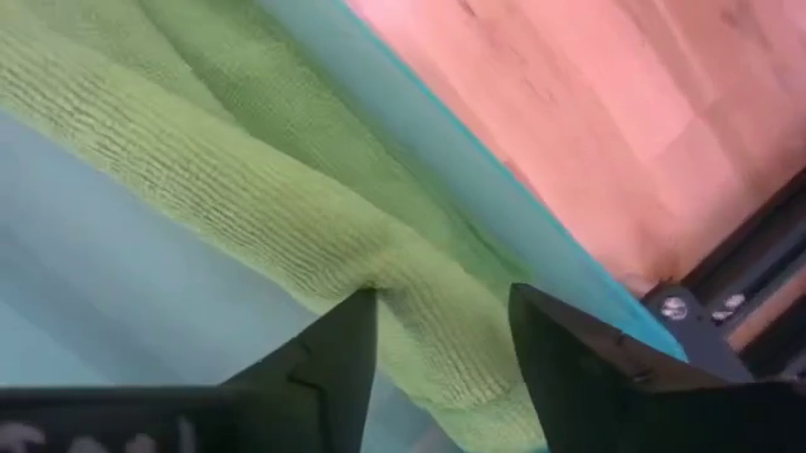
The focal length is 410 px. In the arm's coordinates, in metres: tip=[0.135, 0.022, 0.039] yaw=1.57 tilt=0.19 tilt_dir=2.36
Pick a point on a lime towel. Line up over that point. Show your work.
Lime towel: pixel (252, 164)
Where the gripper would land: (443, 292)
Error right in the picture ≈ -0.050 m
Error up in the picture ≈ 0.035 m
Picture right, in the arm's axes = (cos(yaw), sin(yaw)) = (cos(1.57), sin(1.57)) = (0.001, 1.000)
Picture up, in the arm's axes = (-sin(yaw), cos(yaw)) = (-1.000, 0.001)
Move = error right × picture right + error up × picture up = -0.050 × (0.001, 1.000) + 0.035 × (-1.000, 0.001) = (-0.035, -0.050) m
Target = tip + move = (0.135, 0.022) + (-0.035, -0.050) = (0.100, -0.028) m
Distance to move = √((-0.035)² + (-0.050)²) = 0.061 m
Lined up already (within 0.02 m)? 0.061 ≥ 0.02, so no
